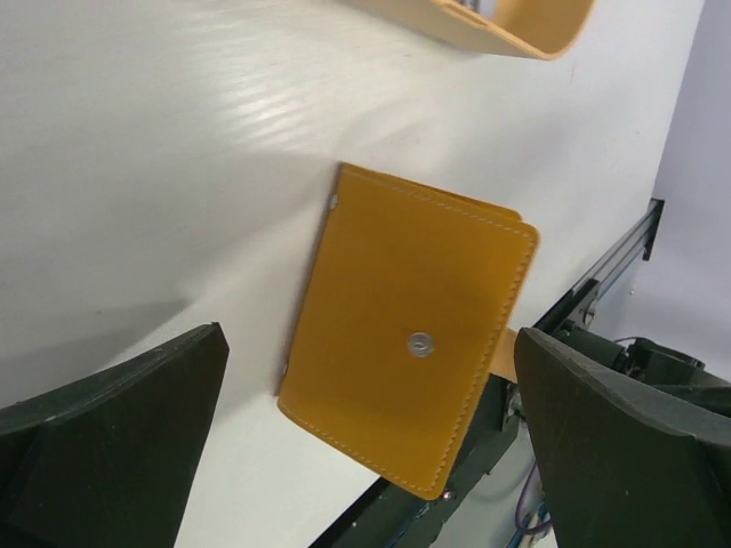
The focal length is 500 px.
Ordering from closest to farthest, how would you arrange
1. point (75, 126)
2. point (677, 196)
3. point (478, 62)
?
1. point (75, 126)
2. point (478, 62)
3. point (677, 196)

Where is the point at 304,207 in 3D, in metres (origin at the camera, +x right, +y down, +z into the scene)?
(-0.023, -0.025, 0.189)

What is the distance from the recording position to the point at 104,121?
0.13 m

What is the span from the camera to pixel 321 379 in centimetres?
19.9

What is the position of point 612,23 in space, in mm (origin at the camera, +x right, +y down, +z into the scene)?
(174, -176, 339)

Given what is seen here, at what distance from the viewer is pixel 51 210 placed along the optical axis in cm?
12.7

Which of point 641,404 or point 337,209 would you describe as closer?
point 641,404

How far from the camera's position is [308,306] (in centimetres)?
20.2

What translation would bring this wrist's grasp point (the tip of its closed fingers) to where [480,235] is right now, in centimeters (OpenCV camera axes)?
(3.7, -3.1, 1.6)

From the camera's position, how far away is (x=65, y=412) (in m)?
0.08

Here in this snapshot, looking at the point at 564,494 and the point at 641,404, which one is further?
the point at 564,494

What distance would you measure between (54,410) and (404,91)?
0.567 ft

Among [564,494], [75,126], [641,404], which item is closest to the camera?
[641,404]

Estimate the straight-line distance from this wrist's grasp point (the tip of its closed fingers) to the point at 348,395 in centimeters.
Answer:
5.2

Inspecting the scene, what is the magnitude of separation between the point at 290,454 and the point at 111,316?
0.399 feet

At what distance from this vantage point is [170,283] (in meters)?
0.16

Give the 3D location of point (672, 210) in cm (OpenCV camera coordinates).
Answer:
(40.7, -8.4, 63.6)

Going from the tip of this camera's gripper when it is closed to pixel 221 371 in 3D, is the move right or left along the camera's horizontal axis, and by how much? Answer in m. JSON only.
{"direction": "left", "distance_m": 0.044}

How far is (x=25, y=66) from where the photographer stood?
114 mm

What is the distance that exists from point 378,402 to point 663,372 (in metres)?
0.31

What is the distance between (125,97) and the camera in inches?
5.14

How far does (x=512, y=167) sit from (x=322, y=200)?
0.510 feet

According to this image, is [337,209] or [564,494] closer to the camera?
[564,494]

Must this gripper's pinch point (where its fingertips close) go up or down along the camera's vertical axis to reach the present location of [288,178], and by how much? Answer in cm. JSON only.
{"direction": "up", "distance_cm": 5.2}

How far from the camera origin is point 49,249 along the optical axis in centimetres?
13.0

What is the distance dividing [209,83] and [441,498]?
14.33 inches

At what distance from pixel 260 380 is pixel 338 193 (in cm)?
8.2
